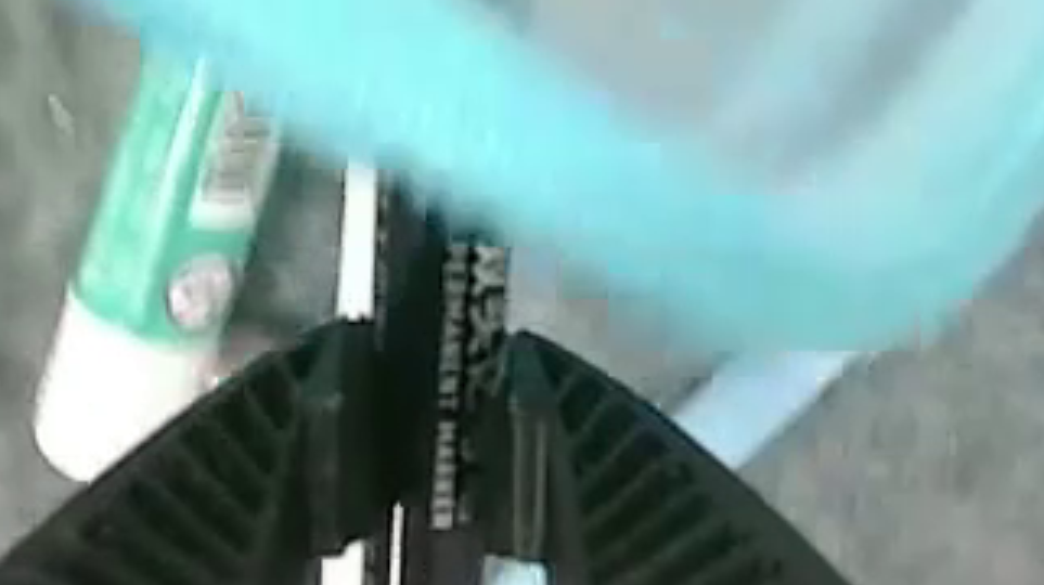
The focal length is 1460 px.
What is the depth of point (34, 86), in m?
0.191
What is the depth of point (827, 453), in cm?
21.0
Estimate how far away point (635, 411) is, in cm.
12.1
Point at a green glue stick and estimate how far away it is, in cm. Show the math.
Position in the image: (167, 242)
Edge pixels: (83, 255), (233, 298)
Size in the image = sqrt((233 - 83)^2 + (298 - 255)^2) = 156 px
True size ≈ 1.9 cm
Depth = focal length * true size / size in the image = 1460 * 1.9 / 156 = 17.8 cm
